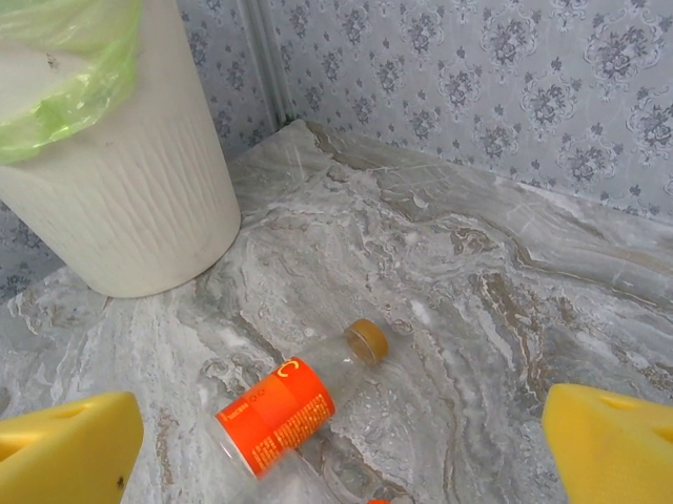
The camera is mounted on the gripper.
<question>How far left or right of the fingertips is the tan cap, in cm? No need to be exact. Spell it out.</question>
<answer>right by three centimetres</answer>
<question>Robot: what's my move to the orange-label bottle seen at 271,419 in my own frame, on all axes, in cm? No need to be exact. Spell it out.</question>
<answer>left by five centimetres; down by sixteen centimetres; forward by fifteen centimetres</answer>
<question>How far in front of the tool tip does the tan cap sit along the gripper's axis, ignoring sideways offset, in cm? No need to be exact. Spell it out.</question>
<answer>twenty-two centimetres</answer>
